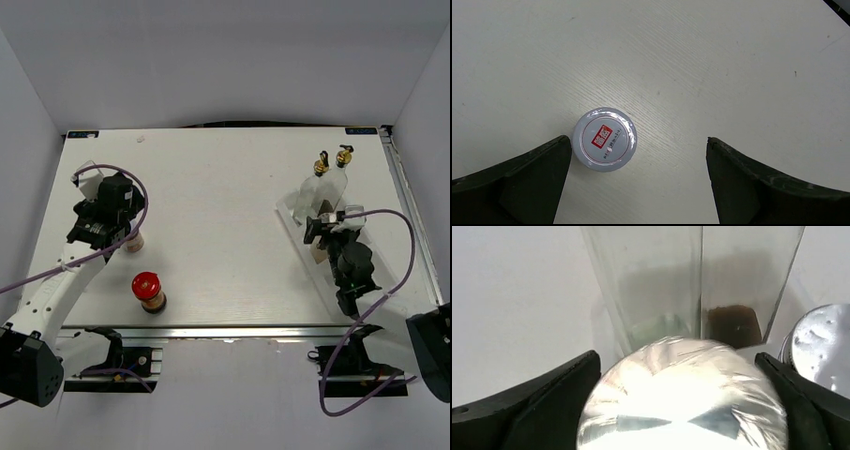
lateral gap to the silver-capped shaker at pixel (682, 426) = Right 5 millimetres.
